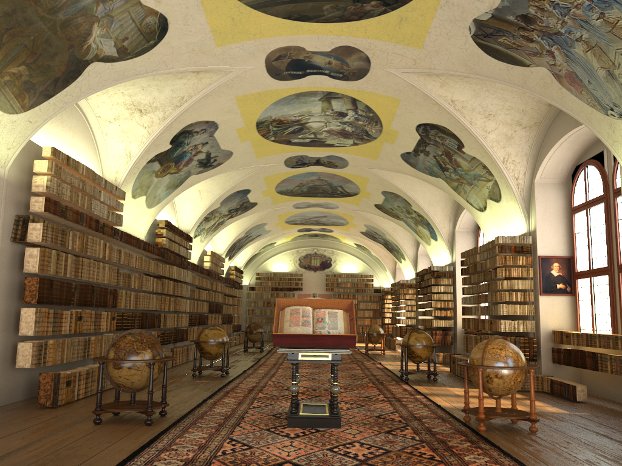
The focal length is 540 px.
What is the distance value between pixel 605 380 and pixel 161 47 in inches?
466

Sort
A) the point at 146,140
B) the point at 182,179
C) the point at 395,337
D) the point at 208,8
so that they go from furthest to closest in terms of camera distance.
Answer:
the point at 395,337, the point at 182,179, the point at 146,140, the point at 208,8

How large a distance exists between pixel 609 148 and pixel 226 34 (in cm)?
758

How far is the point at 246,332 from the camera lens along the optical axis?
25665 mm

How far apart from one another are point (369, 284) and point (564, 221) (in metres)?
25.0

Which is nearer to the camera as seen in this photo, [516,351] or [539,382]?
[516,351]

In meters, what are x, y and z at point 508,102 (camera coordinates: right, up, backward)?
(4.62, 3.31, -12.58)

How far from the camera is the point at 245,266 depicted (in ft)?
127

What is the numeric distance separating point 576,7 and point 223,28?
625 centimetres

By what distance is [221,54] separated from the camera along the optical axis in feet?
37.7

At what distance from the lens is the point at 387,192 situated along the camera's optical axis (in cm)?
2224

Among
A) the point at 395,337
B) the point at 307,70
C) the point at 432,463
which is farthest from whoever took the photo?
the point at 395,337

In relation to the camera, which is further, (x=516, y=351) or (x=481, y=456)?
(x=516, y=351)

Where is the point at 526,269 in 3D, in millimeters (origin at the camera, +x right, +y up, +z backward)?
(5433, -640, -13588)

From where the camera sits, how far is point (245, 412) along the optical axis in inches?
366

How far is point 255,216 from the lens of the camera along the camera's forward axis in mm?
28375

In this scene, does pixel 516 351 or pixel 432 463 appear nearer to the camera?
pixel 432 463

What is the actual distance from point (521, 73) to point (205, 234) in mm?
16674

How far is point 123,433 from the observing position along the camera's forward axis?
25.0ft

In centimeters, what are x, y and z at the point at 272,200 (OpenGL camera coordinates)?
(-184, 206, -2570)

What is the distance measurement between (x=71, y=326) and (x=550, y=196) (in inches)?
463

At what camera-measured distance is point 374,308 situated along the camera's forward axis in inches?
1503

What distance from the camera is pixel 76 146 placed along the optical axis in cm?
1253
